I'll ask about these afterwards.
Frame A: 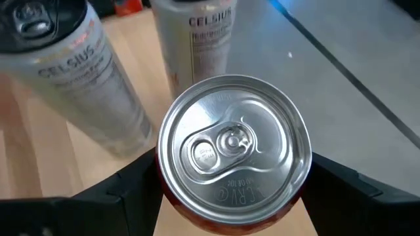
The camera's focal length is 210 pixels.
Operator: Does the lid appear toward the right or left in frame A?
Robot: Left.
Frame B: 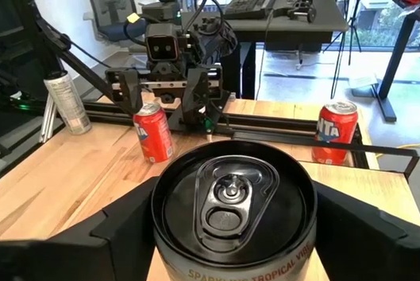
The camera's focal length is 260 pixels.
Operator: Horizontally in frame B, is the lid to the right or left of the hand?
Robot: Right.
